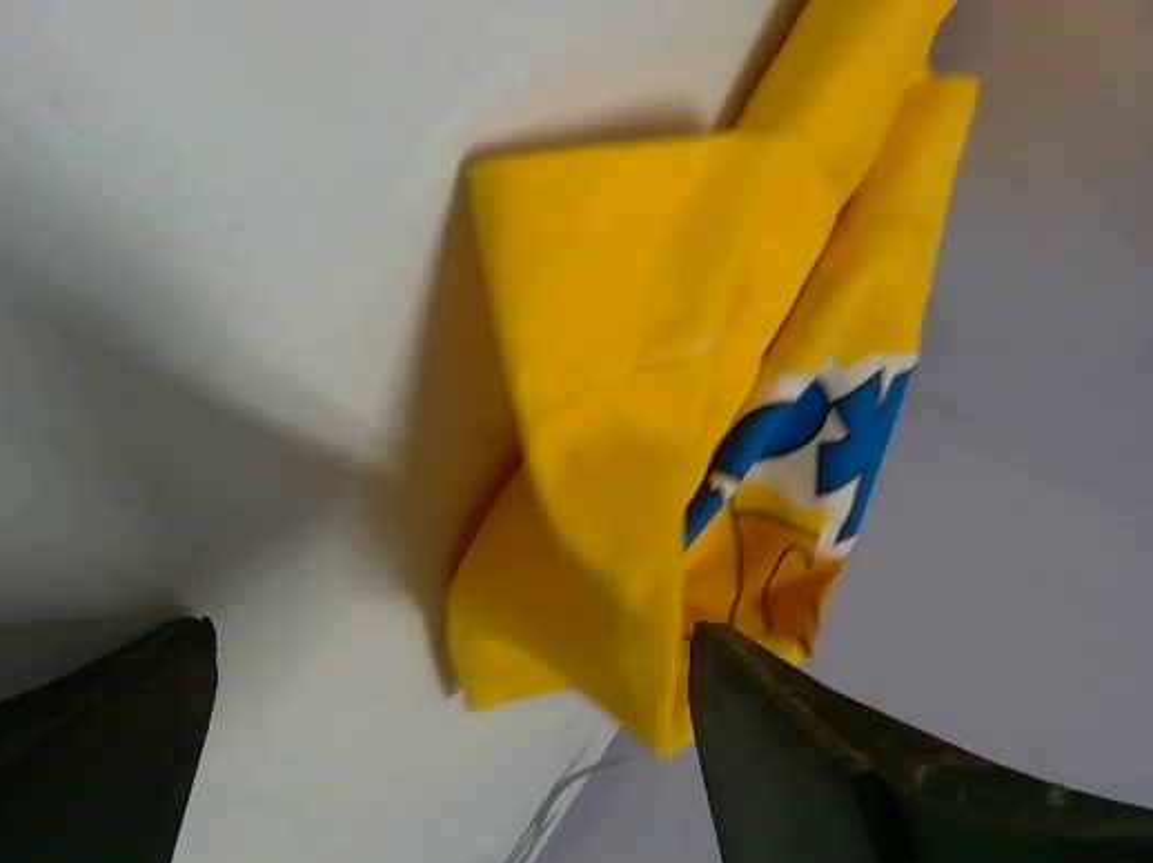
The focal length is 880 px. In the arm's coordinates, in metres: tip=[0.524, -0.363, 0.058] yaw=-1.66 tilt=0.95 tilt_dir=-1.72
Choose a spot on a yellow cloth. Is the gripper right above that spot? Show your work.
Yellow cloth: pixel (675, 283)
Going straight down, the gripper lands at: (303, 549)
Offset right in the image ≈ 0.091 m
Offset up in the image ≈ 0.014 m
Image right, in the arm's axes = (cos(yaw), sin(yaw)) = (cos(-1.66), sin(-1.66)) = (-0.089, -0.996)
Image up, in the arm's axes = (-sin(yaw), cos(yaw)) = (0.996, -0.089)
Move = offset right · image right + offset up · image up = 0.091 · (-0.089, -0.996) + 0.014 · (0.996, -0.089) = (0.006, -0.092) m
New position = tip + move = (0.524, -0.363) + (0.006, -0.092) = (0.530, -0.455) m
Distance to move = √(0.006² + (-0.092)²) = 0.092 m
Lined up (within 0.02 m)? 0.092 ≥ 0.02, so no
